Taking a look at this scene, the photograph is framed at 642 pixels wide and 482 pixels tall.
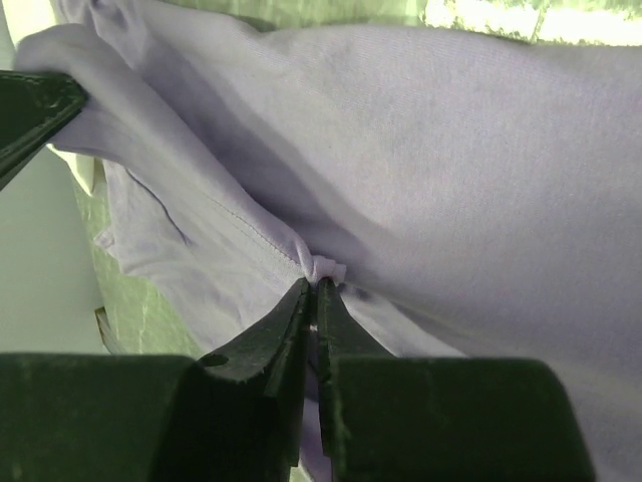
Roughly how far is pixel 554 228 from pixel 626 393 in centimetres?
4.7

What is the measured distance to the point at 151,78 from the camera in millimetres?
225

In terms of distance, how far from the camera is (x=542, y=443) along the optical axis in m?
0.030

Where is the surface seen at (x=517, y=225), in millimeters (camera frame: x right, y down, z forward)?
(52, -4, 108)

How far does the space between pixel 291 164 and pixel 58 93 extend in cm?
11.0

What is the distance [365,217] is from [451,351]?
0.056 metres

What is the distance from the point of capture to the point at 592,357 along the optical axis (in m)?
0.104

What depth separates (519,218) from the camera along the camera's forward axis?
0.107m

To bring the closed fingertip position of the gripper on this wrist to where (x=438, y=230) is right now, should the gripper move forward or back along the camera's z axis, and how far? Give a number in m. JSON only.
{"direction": "back", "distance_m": 0.025}

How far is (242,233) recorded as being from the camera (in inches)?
7.15

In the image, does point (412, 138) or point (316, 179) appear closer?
point (412, 138)

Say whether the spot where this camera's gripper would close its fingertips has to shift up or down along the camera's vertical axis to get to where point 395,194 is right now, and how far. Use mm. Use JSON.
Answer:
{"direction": "up", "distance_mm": 34}

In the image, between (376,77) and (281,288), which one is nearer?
(376,77)

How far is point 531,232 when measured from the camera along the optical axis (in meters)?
0.105

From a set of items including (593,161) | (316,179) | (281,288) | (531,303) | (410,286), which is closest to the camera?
(593,161)

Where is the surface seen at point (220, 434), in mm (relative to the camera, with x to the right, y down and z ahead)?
(-11, 20, 40)

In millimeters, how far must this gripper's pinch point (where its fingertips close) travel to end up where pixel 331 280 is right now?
7

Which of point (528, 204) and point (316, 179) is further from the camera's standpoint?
point (316, 179)

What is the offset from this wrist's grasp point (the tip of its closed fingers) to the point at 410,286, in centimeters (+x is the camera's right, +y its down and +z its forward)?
(3.4, -0.2, -1.1)

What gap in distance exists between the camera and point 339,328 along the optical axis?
0.312 feet

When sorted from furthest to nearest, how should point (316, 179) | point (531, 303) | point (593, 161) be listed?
point (316, 179)
point (531, 303)
point (593, 161)

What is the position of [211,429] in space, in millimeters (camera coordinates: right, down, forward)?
(-11, 18, 37)

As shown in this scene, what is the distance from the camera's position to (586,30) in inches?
3.45

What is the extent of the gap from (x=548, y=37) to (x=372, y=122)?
5.4 cm

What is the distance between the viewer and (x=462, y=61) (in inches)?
4.17

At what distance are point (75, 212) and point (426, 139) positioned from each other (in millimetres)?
594

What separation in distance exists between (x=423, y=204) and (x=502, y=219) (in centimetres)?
2.5
